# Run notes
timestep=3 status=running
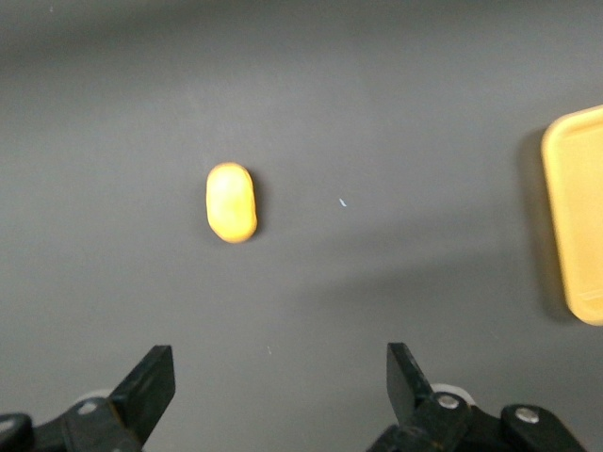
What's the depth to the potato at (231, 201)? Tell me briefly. Looks like 0.417 m.
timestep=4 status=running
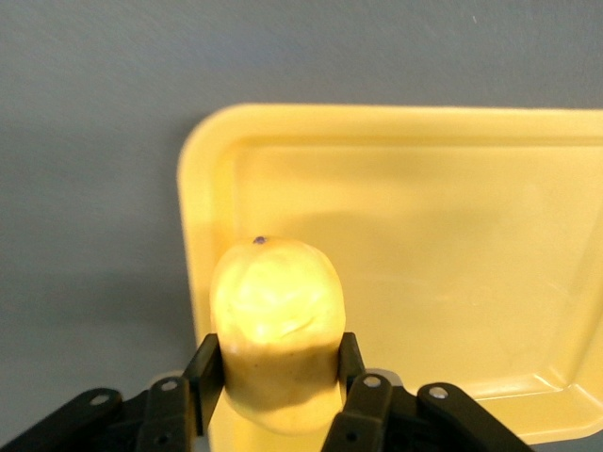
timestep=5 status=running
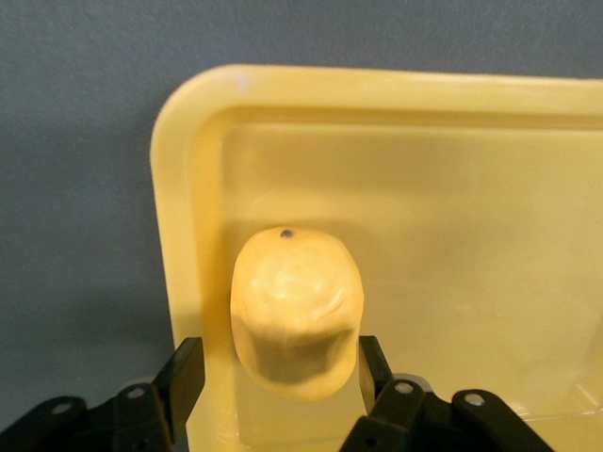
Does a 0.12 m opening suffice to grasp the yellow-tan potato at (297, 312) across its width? yes
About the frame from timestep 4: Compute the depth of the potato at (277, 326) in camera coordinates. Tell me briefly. Approximately 0.136 m.
